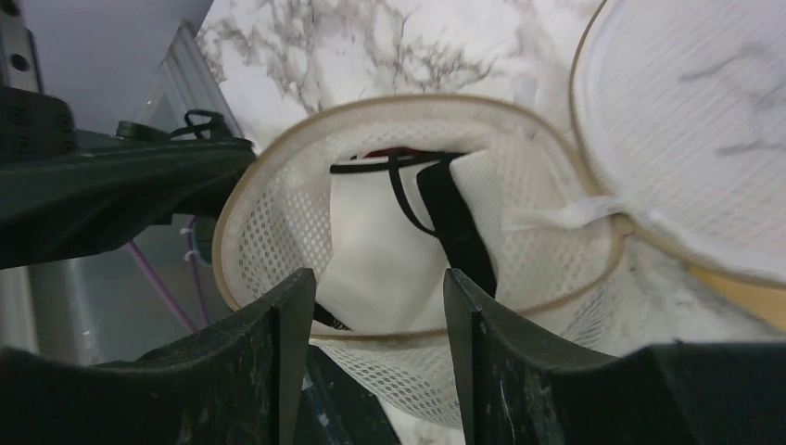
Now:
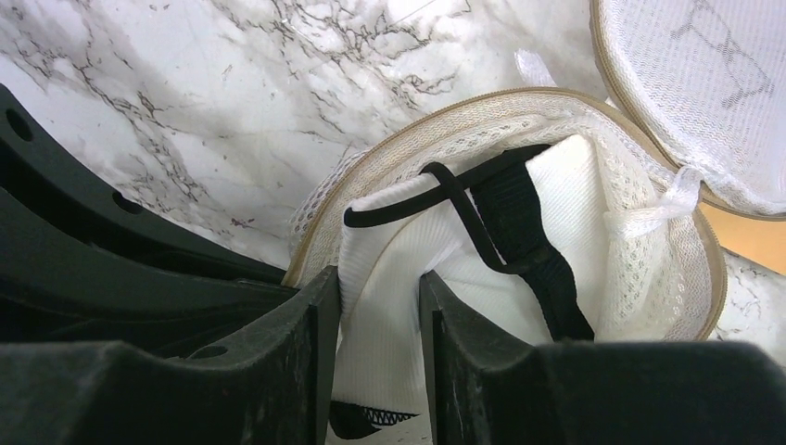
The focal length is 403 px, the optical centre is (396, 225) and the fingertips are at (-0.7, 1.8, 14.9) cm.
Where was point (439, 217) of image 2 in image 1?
[381, 178]
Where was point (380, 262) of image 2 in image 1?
[340, 196]
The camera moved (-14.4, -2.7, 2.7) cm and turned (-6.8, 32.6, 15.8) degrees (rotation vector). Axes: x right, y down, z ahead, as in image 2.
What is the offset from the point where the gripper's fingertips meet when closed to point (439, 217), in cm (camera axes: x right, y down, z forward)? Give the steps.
Match in image 1: (381, 178)
Lens distortion: small
With the camera's turn undone = (381, 178) rotated by (6.8, -32.6, -15.8) degrees = (91, 156)
Shift in x = 91 - 439 = -348 px
Pixels from centre = 91 - 396 = -305 px
Depth = (focal length × move right - pixels from centre × move ahead) / shift = (403 × (-14.4) - (-305) × 2.7) / (-348) = (-5803.2 - (-823.5)) / (-348) = -4979.7 / (-348) = 14.3 cm
Right of the camera = (x - centre x) × depth / focal length = (439 - 396) × 14.3 / 403 = 1.5 cm
Down from the camera = (y - centre y) × depth / focal length = (217 - 225) × 14.3 / 403 = -0.3 cm
Offset = (right, down, depth) - fingertips = (1.5, -0.3, 14.3) - (-0.7, 1.8, 14.9) = (2.2, -2.1, -0.6) cm
Between the fingers? no
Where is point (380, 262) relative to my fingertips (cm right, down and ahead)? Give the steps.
Match in image 1: (340, 196)
Lens distortion: small
With the camera's turn undone = (340, 196) rotated by (6.8, -32.6, -15.8) degrees = (34, 191)
Shift in x = 34 - 380 = -346 px
Pixels from centre = 34 - 396 = -362 px
Depth = (focal length × move right - pixels from centre × move ahead) / shift = (403 × (-14.4) - (-362) × 2.7) / (-346) = (-5803.2 - (-977.4)) / (-346) = -4825.8 / (-346) = 13.9 cm
Right of the camera = (x - centre x) × depth / focal length = (380 - 396) × 13.9 / 403 = -0.6 cm
Down from the camera = (y - centre y) × depth / focal length = (262 - 225) × 13.9 / 403 = 1.3 cm
Offset = (right, down, depth) - fingertips = (-0.6, 1.3, 13.9) - (-0.7, 1.8, 14.9) = (0.1, -0.5, -1.0) cm
Between the fingers? maybe
